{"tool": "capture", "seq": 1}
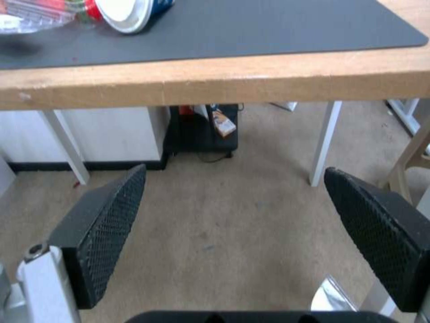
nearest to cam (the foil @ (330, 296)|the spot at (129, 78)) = the spot at (129, 78)
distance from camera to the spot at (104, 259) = 77 mm
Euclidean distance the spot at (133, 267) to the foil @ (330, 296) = 712 mm
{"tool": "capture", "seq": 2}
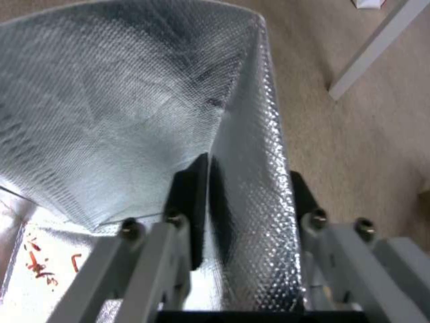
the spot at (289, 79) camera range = 549 mm
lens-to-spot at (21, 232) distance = 259 mm
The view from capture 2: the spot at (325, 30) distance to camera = 706 mm
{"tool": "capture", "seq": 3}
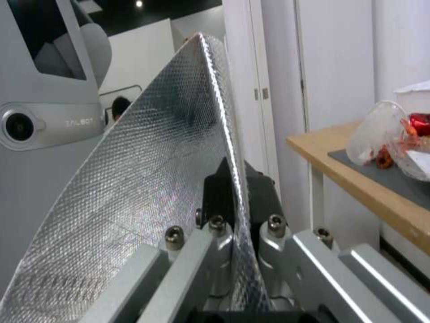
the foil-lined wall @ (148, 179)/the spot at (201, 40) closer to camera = the spot at (201, 40)
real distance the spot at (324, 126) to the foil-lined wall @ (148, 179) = 1254 mm
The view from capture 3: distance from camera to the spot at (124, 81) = 3197 mm
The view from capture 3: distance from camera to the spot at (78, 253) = 155 mm
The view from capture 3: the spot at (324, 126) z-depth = 1221 mm
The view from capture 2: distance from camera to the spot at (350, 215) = 452 mm
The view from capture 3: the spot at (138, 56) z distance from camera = 3154 mm
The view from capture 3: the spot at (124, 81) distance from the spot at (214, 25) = 2878 mm
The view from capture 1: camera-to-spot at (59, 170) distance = 1240 mm
